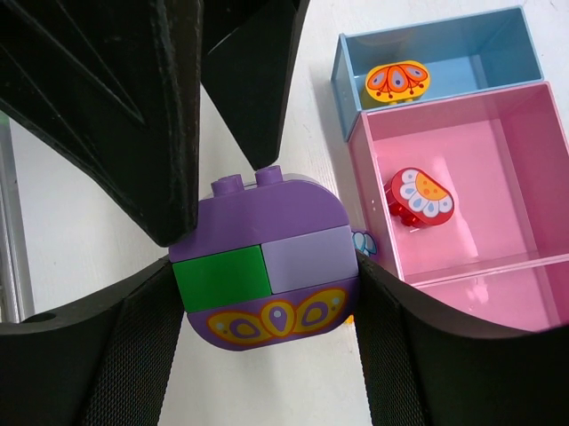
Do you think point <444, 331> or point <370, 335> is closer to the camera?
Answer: point <444, 331>
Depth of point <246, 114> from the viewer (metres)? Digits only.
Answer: 0.16
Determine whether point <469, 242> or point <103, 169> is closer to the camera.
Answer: point <103, 169>
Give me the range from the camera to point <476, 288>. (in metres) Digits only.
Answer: 0.34
